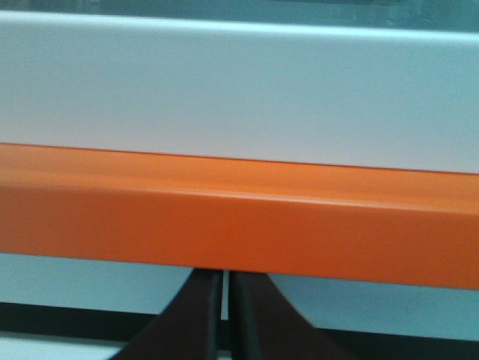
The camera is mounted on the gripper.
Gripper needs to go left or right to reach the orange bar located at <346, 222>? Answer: Should be right.
